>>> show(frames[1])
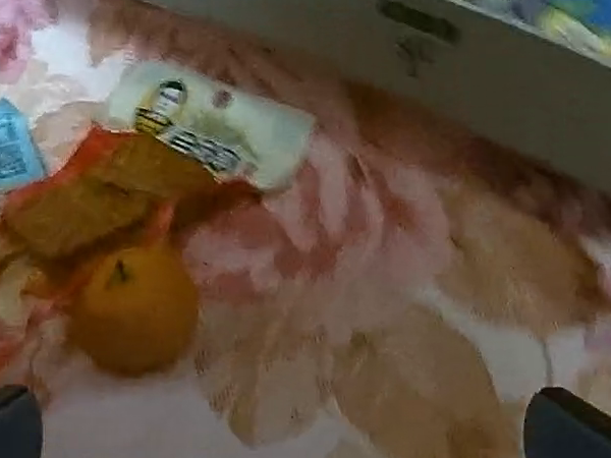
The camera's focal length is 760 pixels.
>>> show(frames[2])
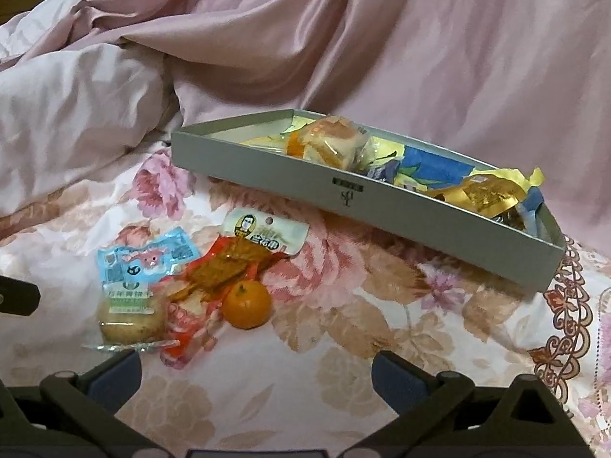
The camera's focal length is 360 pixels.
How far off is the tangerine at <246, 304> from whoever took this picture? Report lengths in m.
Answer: ~0.250 metres
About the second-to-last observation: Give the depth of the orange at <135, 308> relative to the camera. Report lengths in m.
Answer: ~0.199 metres
